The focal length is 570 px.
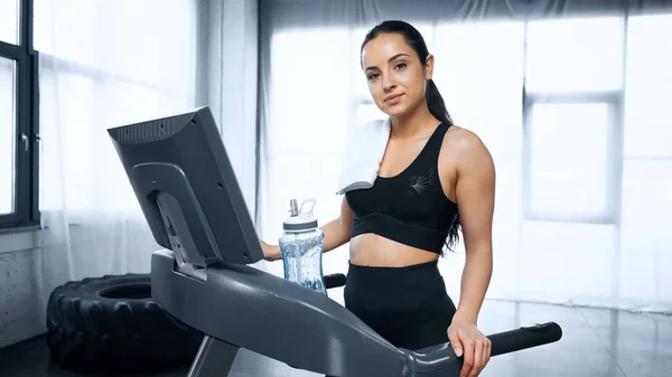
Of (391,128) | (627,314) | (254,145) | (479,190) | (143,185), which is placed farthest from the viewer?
(254,145)

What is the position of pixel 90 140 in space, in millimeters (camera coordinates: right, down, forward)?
(-1329, -260, 3092)

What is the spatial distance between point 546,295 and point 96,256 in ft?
10.2

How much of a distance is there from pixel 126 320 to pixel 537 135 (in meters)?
3.17

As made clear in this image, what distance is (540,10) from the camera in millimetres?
4238

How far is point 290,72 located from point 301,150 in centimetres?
66

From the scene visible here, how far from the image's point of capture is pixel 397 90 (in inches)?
40.9

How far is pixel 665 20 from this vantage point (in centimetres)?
406

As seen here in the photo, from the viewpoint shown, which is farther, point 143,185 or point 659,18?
point 659,18

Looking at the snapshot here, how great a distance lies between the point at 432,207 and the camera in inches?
41.3

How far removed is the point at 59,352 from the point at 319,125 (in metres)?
2.71

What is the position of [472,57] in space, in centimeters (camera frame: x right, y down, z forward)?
(103, -99, 433)

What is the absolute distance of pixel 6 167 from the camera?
111 inches

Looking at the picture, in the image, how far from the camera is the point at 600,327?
11.8ft

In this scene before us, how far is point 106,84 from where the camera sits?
127 inches

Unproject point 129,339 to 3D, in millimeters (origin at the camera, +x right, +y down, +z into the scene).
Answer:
(-881, 645, 2439)

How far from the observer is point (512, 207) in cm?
428

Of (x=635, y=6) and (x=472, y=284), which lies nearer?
(x=472, y=284)

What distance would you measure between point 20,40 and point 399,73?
2.56 meters

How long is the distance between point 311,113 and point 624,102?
7.67 ft

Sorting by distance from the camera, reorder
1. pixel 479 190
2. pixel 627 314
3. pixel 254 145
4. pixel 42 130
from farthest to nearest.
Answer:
1. pixel 254 145
2. pixel 627 314
3. pixel 42 130
4. pixel 479 190

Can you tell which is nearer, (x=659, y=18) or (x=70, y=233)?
(x=70, y=233)

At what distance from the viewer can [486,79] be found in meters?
4.30
